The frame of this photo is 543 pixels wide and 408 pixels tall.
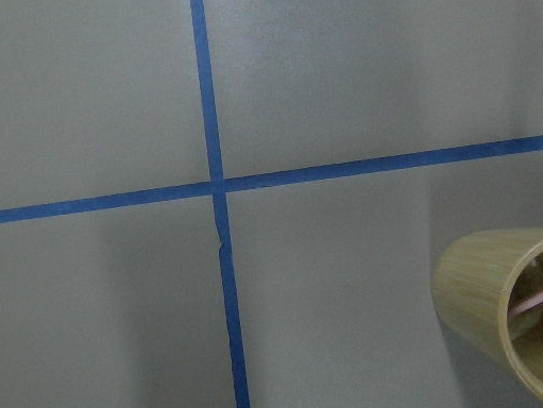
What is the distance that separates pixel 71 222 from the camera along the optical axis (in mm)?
372

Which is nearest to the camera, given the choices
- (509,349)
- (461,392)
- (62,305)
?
(509,349)

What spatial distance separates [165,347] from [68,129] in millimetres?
182

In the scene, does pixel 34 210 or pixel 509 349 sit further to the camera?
pixel 34 210

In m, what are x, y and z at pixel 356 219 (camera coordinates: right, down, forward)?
(0.061, 0.011, 0.356)

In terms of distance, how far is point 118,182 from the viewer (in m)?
0.37

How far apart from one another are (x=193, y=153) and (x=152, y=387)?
17.7 cm

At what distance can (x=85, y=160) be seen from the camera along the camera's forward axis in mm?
373

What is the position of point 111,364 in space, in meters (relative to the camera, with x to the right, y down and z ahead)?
(-0.120, 0.121, 0.366)

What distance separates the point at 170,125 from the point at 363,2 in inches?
6.66

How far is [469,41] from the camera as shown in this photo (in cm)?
35.4

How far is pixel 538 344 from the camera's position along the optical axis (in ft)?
1.03

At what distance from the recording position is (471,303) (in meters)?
0.26

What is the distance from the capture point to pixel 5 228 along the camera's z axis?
37.6 centimetres

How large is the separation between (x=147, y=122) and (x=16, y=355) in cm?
20.5

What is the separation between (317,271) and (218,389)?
0.370ft

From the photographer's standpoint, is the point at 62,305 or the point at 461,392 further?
the point at 62,305

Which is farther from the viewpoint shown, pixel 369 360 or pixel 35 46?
pixel 35 46

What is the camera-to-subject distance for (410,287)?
0.35 metres

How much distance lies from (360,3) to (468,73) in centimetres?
9.3

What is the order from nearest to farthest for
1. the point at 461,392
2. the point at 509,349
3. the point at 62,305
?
the point at 509,349, the point at 461,392, the point at 62,305

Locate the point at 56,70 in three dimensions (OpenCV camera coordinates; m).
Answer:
(-0.167, -0.104, 0.377)

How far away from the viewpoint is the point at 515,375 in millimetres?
228
